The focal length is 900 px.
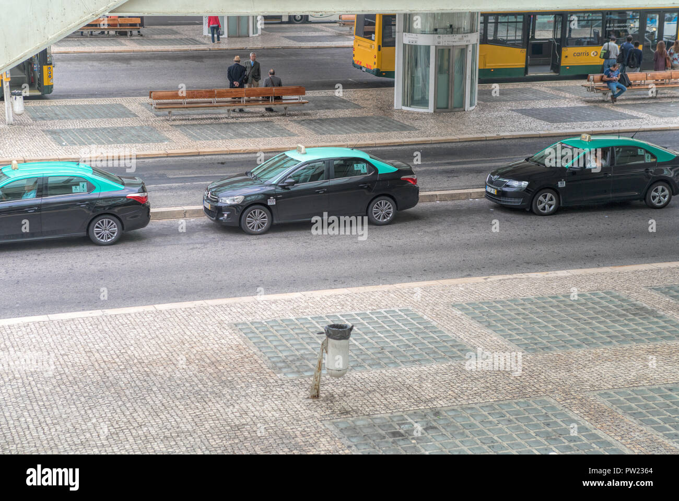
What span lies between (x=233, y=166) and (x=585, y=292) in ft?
36.8

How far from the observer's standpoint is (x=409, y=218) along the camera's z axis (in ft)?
62.6

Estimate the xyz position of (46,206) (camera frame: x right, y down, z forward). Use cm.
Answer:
(-527, -79, 1619)

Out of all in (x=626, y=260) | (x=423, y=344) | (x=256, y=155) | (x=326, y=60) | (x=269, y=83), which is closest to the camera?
(x=423, y=344)

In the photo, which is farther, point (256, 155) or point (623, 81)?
point (623, 81)

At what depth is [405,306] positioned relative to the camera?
44.5 feet

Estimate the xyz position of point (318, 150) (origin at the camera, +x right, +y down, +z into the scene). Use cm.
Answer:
(-43, -206, 1853)

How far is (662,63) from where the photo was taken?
35.0 m

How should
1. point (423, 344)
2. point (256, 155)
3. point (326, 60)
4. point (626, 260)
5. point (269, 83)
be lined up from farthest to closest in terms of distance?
point (326, 60), point (269, 83), point (256, 155), point (626, 260), point (423, 344)

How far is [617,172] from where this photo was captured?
19.3 meters

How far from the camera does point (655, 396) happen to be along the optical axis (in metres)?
10.6

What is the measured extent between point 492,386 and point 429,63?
818 inches

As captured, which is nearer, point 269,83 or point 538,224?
point 538,224

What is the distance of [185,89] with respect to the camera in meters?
32.4

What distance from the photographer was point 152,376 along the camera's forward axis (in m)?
11.0

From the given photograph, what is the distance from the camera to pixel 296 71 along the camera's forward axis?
1473 inches

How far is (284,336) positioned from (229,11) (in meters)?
4.67

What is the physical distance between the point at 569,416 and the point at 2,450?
605 centimetres

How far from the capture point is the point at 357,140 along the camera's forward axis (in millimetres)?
25859

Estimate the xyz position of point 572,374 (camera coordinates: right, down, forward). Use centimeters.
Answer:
(290, 155, 1120)

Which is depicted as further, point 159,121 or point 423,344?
point 159,121

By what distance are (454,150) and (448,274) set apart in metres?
11.0

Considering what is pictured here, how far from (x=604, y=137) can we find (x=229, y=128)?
1185 cm
